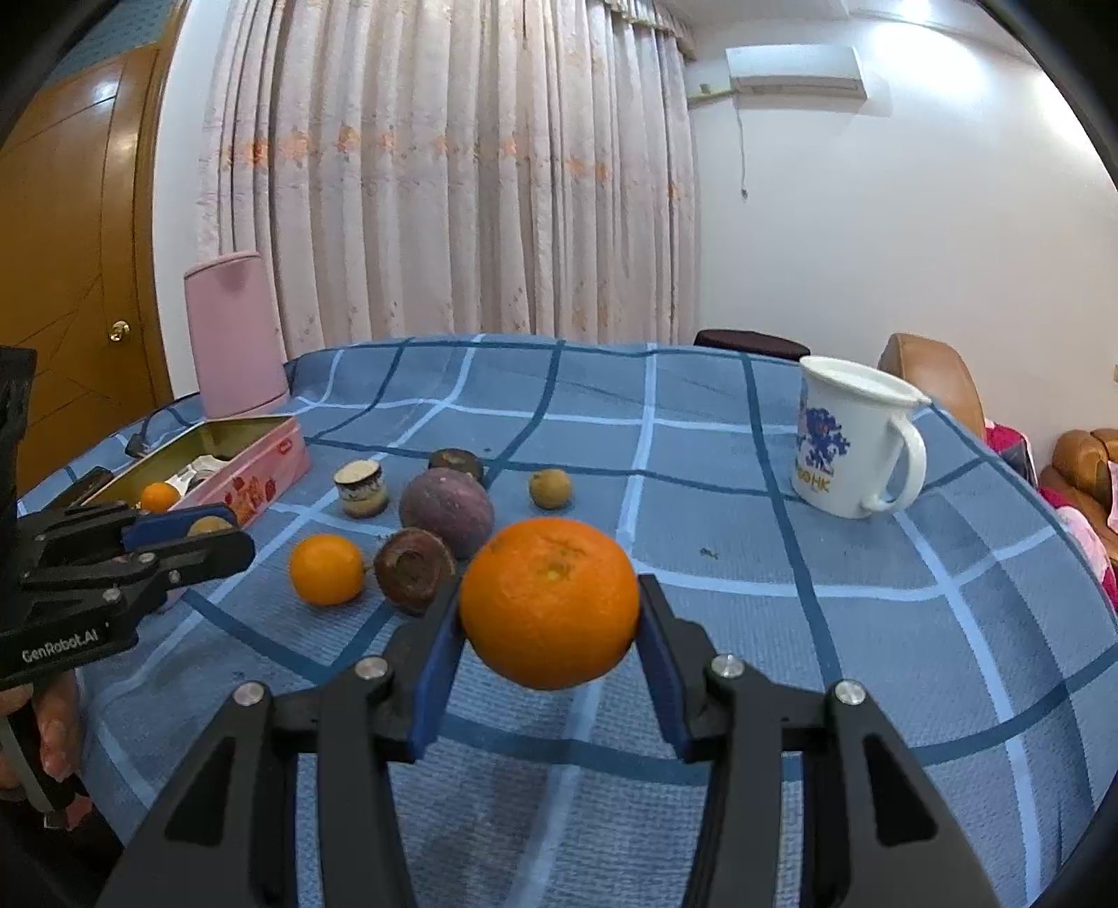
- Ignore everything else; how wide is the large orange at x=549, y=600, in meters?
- Approx. 0.042 meters
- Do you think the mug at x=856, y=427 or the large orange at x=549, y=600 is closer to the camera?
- The large orange
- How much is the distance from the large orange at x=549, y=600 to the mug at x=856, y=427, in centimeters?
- Approx. 23.8 centimeters
